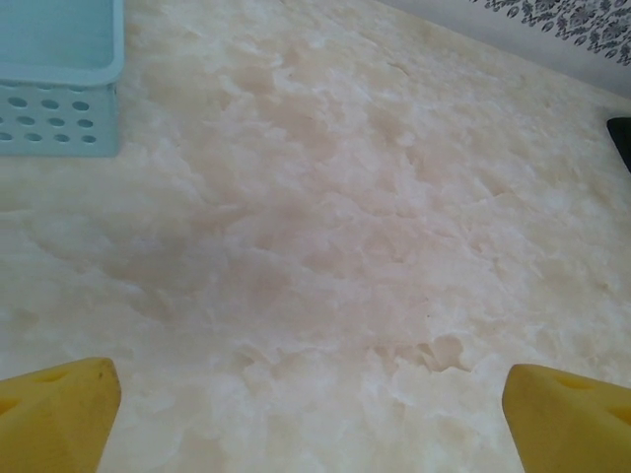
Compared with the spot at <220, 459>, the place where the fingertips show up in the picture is higher.
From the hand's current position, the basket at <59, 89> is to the left.
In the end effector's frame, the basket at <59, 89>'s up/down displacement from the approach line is 55 mm up.
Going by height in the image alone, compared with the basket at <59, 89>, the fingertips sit lower.
